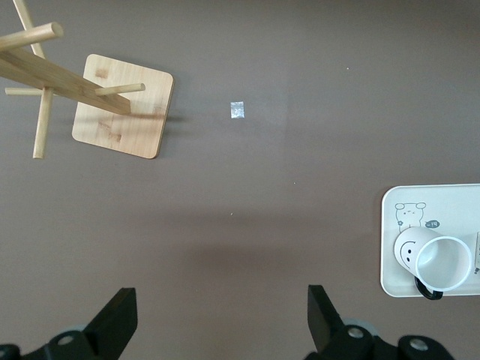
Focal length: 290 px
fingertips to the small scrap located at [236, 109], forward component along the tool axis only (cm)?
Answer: 39.2 cm.
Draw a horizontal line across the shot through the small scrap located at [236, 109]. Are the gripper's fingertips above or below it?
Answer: Below.
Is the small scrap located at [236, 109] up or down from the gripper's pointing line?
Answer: Up.
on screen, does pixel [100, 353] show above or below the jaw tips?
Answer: Below.
